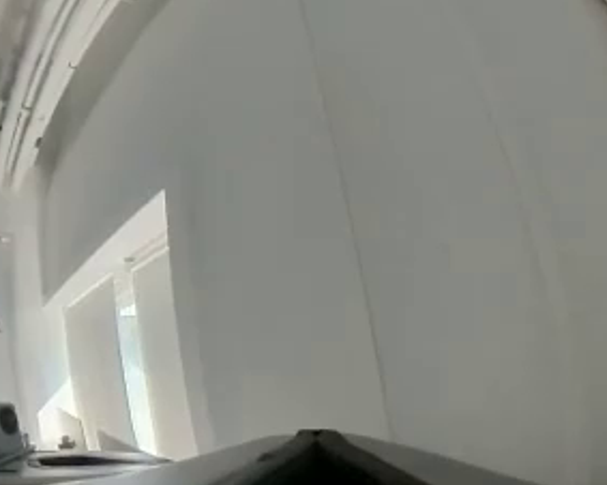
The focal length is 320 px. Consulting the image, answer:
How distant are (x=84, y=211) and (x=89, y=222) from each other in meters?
0.10

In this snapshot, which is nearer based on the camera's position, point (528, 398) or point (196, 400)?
point (528, 398)

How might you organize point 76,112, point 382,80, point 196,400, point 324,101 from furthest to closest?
point 76,112 > point 196,400 > point 324,101 > point 382,80

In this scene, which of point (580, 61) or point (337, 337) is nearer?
point (580, 61)

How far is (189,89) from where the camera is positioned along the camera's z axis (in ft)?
2.54

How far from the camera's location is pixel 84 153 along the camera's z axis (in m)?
1.36

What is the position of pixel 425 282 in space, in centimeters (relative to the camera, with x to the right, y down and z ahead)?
(15.4, 4.9, 39.0)

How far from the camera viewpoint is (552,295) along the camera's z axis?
29.6cm

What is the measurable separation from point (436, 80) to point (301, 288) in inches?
14.24

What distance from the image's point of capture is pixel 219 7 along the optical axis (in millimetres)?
735

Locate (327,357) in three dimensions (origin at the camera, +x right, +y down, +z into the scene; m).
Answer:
(0.035, 0.173, 0.469)

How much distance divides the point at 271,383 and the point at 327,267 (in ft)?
0.76

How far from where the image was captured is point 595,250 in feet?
0.89

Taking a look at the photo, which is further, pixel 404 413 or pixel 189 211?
pixel 189 211

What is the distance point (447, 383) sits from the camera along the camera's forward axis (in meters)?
0.36

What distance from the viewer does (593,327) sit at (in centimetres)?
26.5

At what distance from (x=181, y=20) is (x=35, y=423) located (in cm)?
268.6

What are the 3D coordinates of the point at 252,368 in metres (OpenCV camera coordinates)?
(-0.095, 0.228, 0.559)

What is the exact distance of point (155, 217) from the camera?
2.707 feet

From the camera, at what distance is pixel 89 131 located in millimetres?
1343

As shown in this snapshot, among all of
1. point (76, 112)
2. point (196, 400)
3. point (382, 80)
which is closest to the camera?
point (382, 80)

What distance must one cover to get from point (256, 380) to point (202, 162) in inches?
18.77

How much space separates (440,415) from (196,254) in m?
0.56
